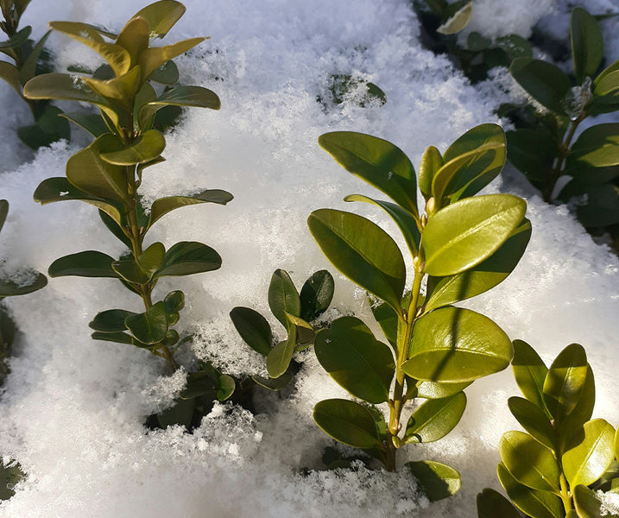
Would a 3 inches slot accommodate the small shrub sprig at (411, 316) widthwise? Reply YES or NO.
YES

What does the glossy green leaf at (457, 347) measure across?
about 0.7 inches

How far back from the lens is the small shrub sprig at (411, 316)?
about 7.6 inches

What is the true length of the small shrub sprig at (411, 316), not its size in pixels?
about 3.2 inches

